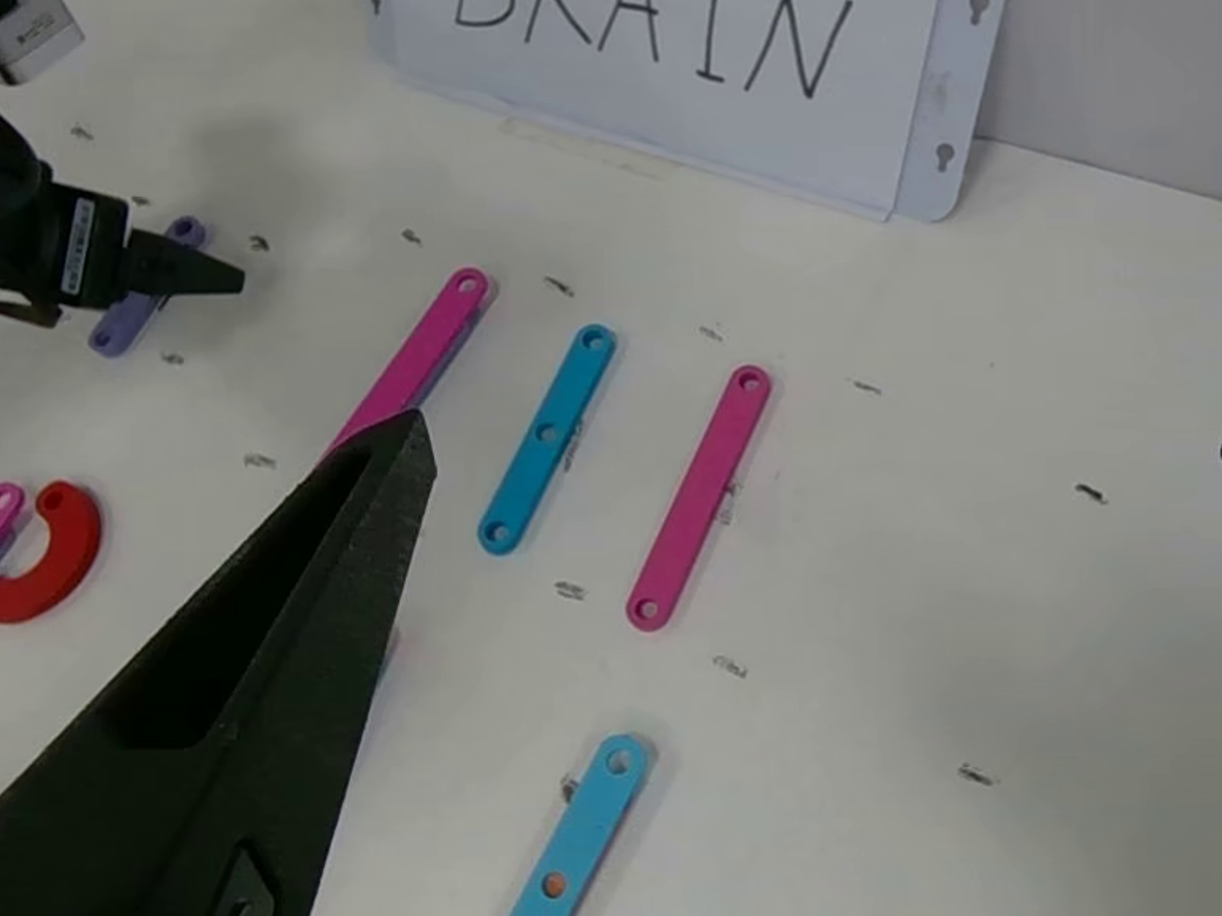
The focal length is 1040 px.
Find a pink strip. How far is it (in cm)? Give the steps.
Position in the image: (696, 504)
Endpoints: (641, 628), (758, 366)
Apparent size = √((758 − 641)² + (628 − 366)²) = 287 px
Actual size ≈ 12.9 cm
Distance from the camera = focal length × actual size / apparent size = 1040 × 12.9 / 287 = 46.7 cm
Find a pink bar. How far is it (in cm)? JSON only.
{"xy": [400, 389], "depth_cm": 48.3}
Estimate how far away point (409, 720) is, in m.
0.425
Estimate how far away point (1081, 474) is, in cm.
43.6
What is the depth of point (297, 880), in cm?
9.4
